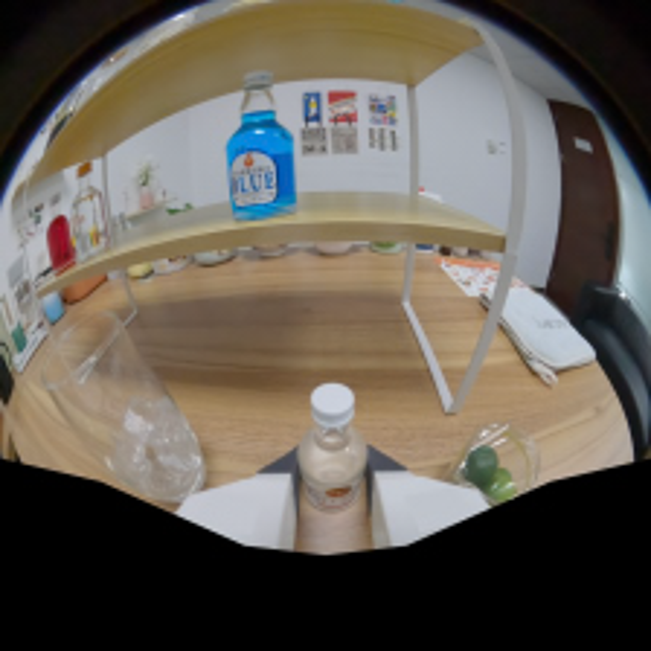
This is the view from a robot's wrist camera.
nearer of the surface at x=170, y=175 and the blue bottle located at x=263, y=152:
The blue bottle located at x=263, y=152
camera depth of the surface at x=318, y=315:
35 centimetres
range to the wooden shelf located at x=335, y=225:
11 centimetres
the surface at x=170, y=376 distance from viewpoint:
25 centimetres
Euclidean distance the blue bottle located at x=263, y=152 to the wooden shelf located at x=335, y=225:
6 centimetres
